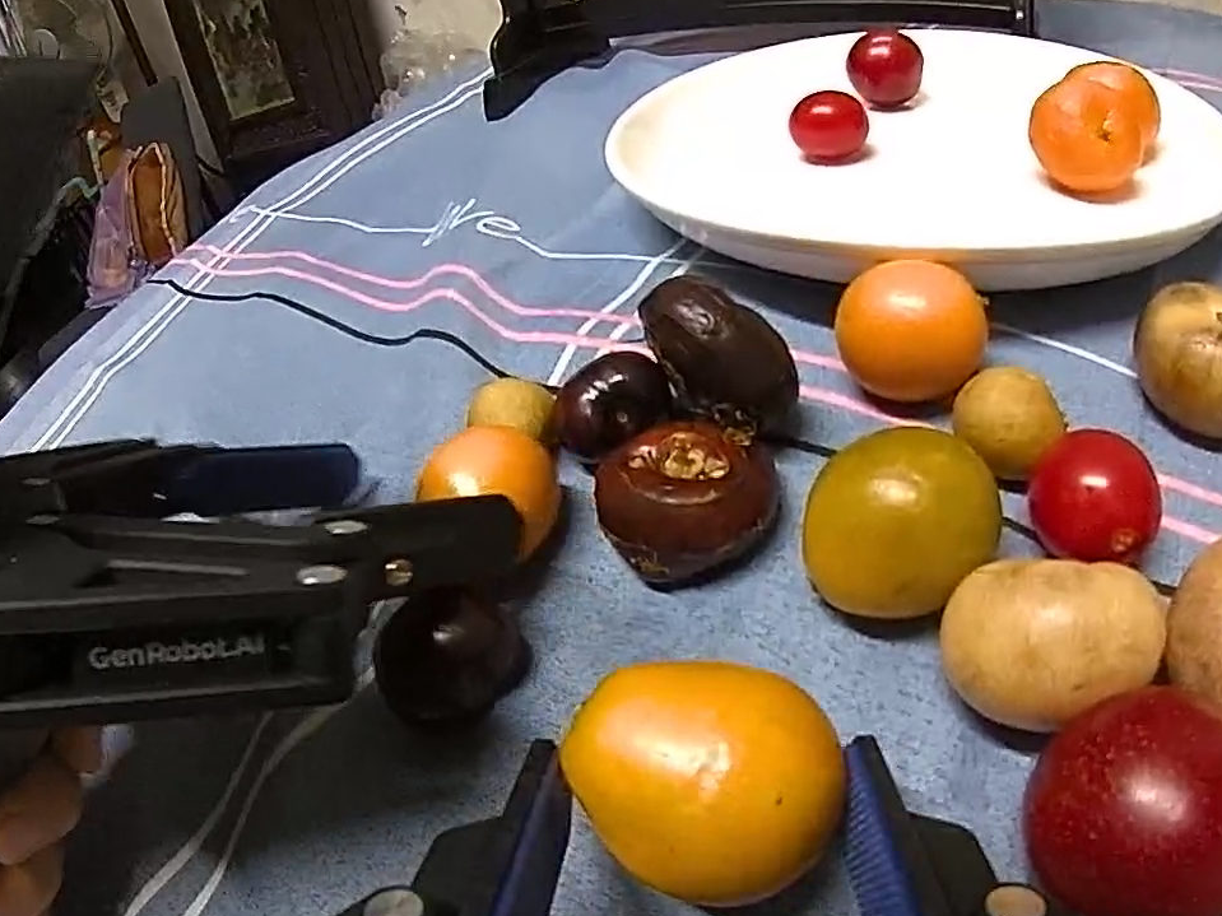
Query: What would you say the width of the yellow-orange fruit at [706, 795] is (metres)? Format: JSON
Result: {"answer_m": 0.039}
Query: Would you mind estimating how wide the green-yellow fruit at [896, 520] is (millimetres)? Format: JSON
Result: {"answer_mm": 39}
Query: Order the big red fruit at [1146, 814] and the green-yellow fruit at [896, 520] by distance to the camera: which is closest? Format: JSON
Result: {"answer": "big red fruit"}
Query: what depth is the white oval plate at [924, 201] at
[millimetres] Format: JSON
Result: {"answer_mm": 261}
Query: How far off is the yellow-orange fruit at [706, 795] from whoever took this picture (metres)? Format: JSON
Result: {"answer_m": 0.099}
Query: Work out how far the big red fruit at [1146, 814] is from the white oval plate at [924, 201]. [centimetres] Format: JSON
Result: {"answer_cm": 23.8}
